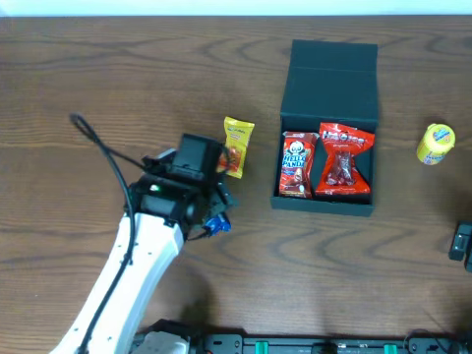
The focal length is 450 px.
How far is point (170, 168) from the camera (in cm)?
58.8
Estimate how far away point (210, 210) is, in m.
0.709
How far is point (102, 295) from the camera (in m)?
0.451
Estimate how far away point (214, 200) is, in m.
0.711
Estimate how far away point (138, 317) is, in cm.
47.8
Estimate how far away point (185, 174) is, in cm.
58.6
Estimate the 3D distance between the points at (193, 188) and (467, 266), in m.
0.408
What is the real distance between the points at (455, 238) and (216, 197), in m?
0.370
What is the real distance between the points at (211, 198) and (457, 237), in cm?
37.9
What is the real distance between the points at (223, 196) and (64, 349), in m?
0.354
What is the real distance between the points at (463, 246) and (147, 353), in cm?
47.3
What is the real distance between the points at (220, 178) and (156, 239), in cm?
26.0
